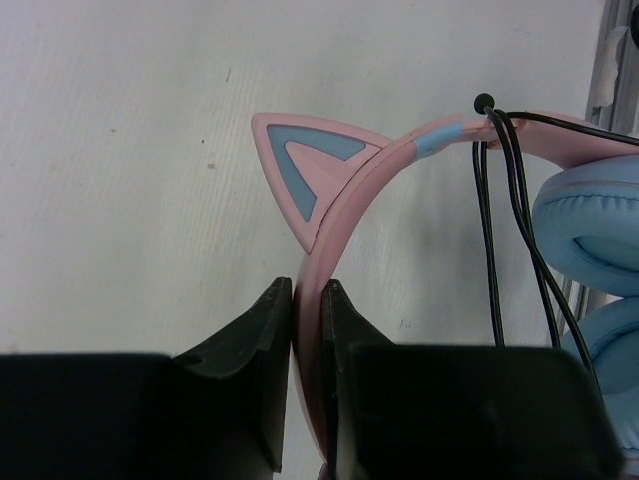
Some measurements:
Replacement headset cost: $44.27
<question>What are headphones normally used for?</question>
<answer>They are used for listening to audio.</answer>
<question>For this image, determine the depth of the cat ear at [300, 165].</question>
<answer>Approximately 13.8 cm</answer>
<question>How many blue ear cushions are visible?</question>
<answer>There are two blue ear cushions visible.</answer>
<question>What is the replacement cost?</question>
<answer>The replacement cost is $44.27.</answer>
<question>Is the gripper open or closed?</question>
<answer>Closed on the headband</answer>
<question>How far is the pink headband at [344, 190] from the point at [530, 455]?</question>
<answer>Approximately 11.1 cm</answer>
